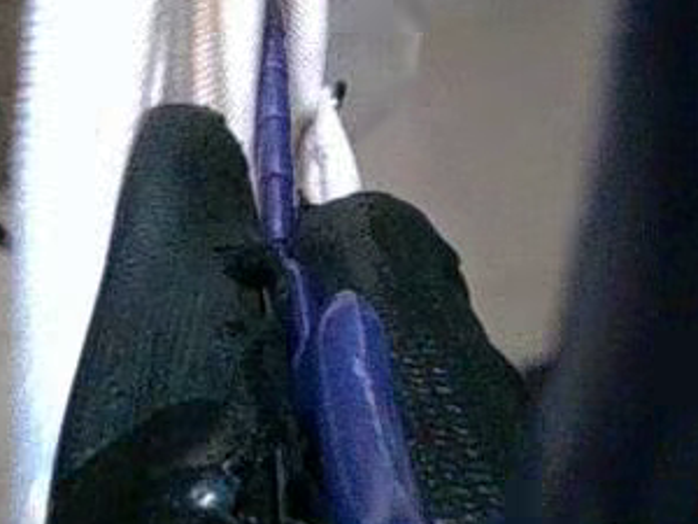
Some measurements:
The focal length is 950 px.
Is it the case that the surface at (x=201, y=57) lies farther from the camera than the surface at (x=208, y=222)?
Yep
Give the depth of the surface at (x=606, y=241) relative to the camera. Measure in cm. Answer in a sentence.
From where the picture was taken, the surface at (x=606, y=241) is about 6.5 centimeters away.
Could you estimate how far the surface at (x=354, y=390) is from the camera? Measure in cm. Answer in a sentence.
The surface at (x=354, y=390) appears at a camera distance of 6.4 centimeters.
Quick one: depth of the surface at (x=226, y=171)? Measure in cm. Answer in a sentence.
The z-distance from the camera to the surface at (x=226, y=171) is 8.3 centimeters.
